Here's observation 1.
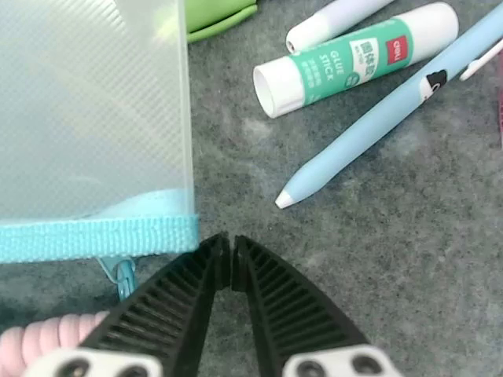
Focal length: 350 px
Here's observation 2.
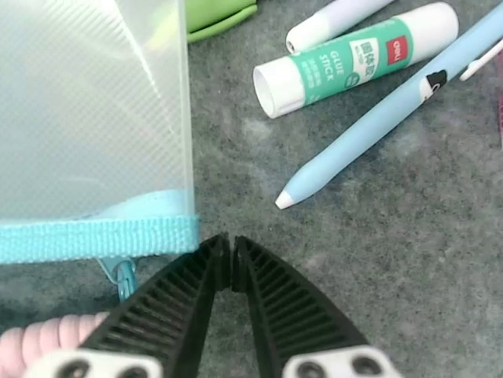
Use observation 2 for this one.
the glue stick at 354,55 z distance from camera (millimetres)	146
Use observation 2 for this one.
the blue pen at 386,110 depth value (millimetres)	148
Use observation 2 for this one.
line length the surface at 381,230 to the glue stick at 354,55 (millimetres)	73
